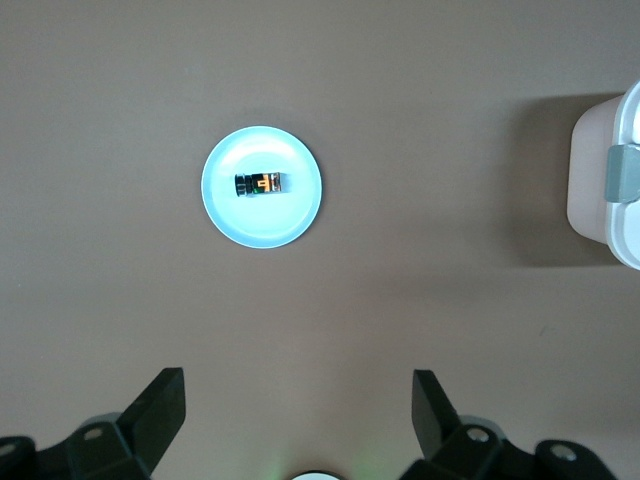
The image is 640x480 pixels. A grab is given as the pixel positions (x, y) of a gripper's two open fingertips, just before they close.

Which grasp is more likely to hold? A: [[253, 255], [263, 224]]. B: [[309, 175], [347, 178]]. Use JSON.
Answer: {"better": "A", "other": "finger_hits_object"}

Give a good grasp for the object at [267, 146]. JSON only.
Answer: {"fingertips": [[289, 192], [327, 199]]}

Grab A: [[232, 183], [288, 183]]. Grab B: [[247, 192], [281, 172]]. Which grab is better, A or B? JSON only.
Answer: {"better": "A", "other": "finger_hits_object"}

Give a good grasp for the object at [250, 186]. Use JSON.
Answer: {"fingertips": [[259, 167], [262, 198]]}

